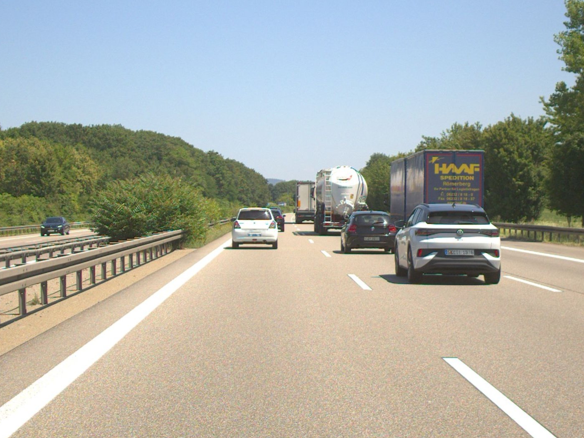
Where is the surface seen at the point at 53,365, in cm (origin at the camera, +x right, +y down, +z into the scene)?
(-227, 138, 1351)

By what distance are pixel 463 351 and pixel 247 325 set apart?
3.87 metres

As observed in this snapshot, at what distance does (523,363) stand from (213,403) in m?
4.17

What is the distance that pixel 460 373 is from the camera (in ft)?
43.0

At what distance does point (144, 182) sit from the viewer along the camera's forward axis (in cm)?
5128

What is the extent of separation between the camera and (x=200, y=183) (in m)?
54.4

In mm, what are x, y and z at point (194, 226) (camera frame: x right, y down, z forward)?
(-3481, 269, 50742)

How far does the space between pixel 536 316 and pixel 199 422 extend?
10.8 m

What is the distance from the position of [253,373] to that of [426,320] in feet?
21.6

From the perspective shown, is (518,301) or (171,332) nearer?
(171,332)

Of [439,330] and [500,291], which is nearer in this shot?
[439,330]

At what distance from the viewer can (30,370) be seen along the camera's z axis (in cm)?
1315

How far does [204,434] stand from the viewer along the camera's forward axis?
9.52 meters

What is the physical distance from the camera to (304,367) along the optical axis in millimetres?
13438

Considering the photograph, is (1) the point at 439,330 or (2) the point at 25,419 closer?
(2) the point at 25,419

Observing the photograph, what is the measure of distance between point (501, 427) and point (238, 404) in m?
2.16

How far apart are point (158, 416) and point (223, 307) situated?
10.9 metres

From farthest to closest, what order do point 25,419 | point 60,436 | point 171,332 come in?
point 171,332 → point 25,419 → point 60,436

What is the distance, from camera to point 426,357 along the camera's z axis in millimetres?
14442

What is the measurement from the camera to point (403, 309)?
68.5 feet

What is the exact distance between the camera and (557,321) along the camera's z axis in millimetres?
19199

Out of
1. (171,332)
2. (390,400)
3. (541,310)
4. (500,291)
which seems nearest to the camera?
(390,400)

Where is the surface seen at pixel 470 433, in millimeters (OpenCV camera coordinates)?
(1202, 1435, 9615)
